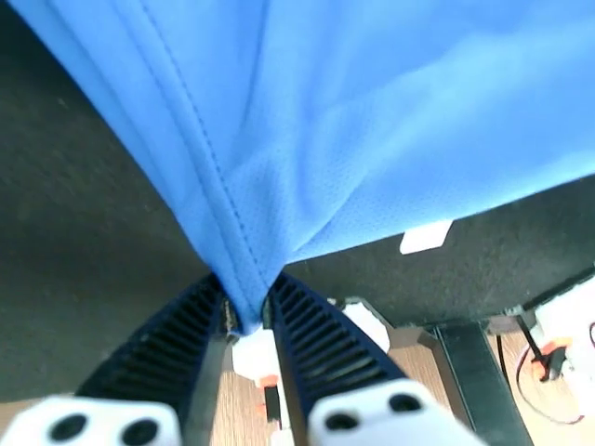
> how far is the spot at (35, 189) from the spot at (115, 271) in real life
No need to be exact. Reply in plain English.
From the spot at (115, 271) to the spot at (35, 189) it is 6 cm.
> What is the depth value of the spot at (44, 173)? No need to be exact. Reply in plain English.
From the lens, the spot at (44, 173) is about 16 cm away.
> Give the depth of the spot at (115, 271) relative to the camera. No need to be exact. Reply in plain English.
In this image, the depth of the spot at (115, 271) is roughly 21 cm.
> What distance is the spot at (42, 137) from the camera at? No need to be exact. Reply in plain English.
Seen from the camera, the spot at (42, 137) lies at a depth of 15 cm.
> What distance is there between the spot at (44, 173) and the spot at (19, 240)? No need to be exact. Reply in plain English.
The Euclidean distance from the spot at (44, 173) to the spot at (19, 240) measures 4 cm.
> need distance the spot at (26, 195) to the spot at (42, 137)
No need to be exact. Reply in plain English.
In the real scene, the spot at (26, 195) and the spot at (42, 137) are separated by 3 cm, point to point.
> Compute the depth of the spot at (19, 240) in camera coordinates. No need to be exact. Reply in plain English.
The spot at (19, 240) lies at roughly 18 cm from the camera.
